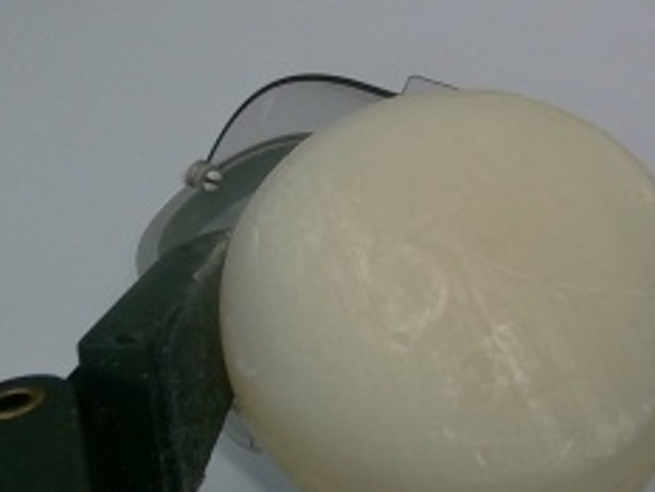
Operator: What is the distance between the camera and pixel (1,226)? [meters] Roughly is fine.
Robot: 0.27 m.
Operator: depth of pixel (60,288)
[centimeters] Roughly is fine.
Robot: 24 cm.
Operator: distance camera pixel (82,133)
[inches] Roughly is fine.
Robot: 12 in.
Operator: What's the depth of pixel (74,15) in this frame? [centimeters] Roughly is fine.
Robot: 36 cm.
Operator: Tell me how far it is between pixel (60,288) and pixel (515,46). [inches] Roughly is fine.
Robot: 8 in.
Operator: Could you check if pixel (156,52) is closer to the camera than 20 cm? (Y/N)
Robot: N.
